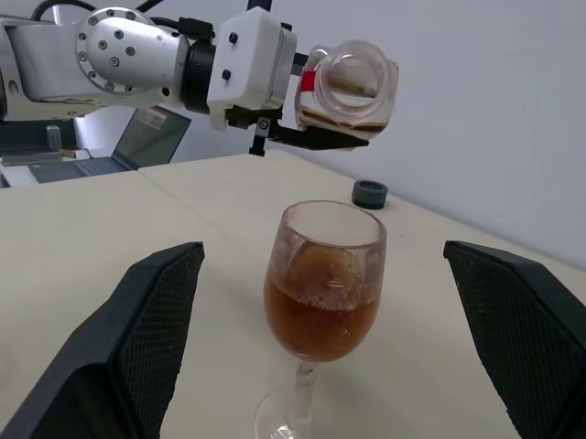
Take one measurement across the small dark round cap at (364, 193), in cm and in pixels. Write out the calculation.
Real size ≈ 5.9 cm
Edges: (352, 191), (386, 198)
Apparent size = sqrt((386 - 352)^2 + (198 - 191)^2) = 35 px
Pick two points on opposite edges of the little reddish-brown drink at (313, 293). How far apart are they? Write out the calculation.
Real size ≈ 5.8 cm
Edges: (288, 264), (356, 345)
Apparent size = sqrt((356 - 288)^2 + (345 - 264)^2) = 106 px
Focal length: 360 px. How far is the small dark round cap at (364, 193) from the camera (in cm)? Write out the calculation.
Depth = focal length * real size / apparent size = 360 * 5.9 / 35 = 60.7 cm
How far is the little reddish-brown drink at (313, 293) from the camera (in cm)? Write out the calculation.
Depth = focal length * real size / apparent size = 360 * 5.8 / 106 = 19.7 cm
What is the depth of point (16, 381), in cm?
27.1
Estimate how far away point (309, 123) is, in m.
0.210
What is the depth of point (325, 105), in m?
0.191
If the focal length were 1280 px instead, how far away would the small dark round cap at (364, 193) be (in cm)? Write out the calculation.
Depth = focal length * real size / apparent size = 1280 * 5.9 / 35 = 215.8 cm
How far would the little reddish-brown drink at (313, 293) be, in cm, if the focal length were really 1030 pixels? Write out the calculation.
Depth = focal length * real size / apparent size = 1030 * 5.8 / 106 = 56.4 cm
